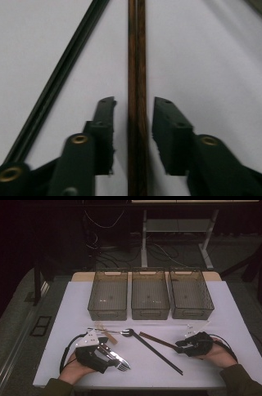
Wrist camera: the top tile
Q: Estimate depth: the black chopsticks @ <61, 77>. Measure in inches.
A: 5 in
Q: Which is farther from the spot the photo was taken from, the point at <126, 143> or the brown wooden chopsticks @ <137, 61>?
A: the brown wooden chopsticks @ <137, 61>
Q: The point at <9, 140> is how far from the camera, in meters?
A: 0.11 m
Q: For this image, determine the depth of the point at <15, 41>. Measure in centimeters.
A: 14 cm
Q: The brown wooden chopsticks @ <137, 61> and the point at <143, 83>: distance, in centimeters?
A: 2 cm
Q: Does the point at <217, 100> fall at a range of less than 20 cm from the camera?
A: yes
